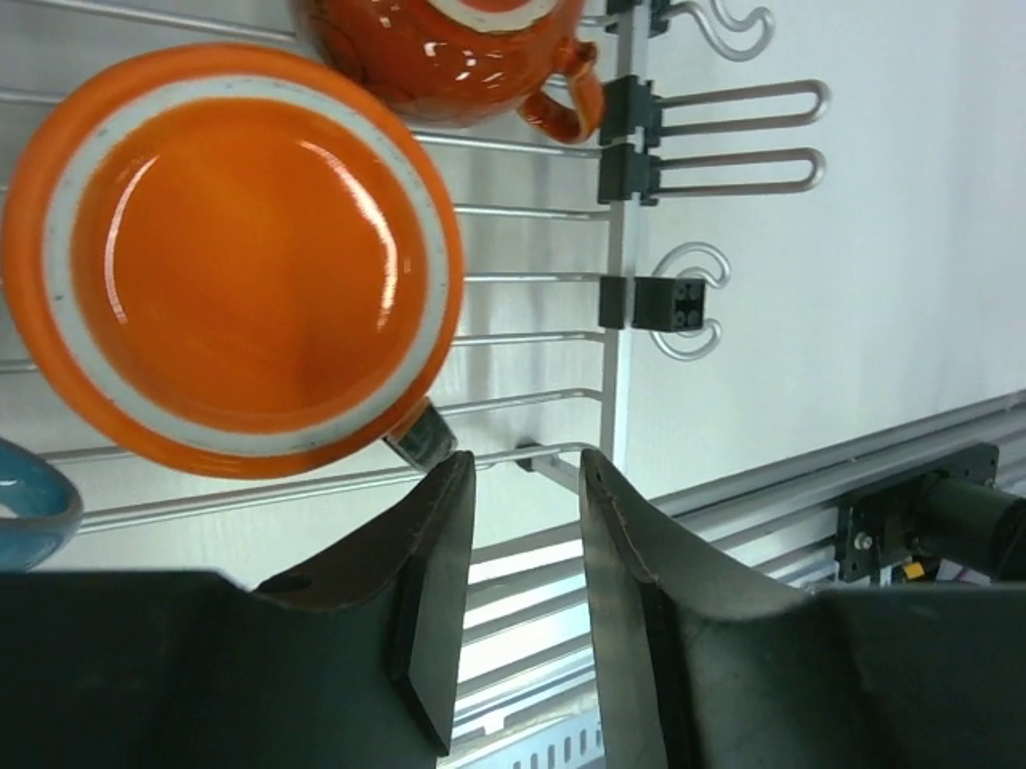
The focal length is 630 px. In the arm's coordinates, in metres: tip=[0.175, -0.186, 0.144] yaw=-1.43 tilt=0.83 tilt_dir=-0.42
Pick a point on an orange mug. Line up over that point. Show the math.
Orange mug: at (451, 63)
Spot straight below the gripper: (370, 378)
Gap right in the image ≈ -0.004 m
Gap up in the image ≈ 0.096 m
Image right, in the arm's axes = (cos(yaw), sin(yaw)) = (cos(-1.43), sin(-1.43)) = (0.140, -0.990)
Image up, in the arm's axes = (-sin(yaw), cos(yaw)) = (0.990, 0.140)
Move = gap right × image right + gap up × image up = -0.004 × (0.140, -0.990) + 0.096 × (0.990, 0.140) = (0.094, 0.017) m
Target = tip + move = (0.175, -0.186) + (0.094, 0.017) = (0.269, -0.169) m
Distance to move = √(0.094² + 0.017²) = 0.096 m
Lined up before the move (within 0.02 m)? 0.096 ≥ 0.02, so no
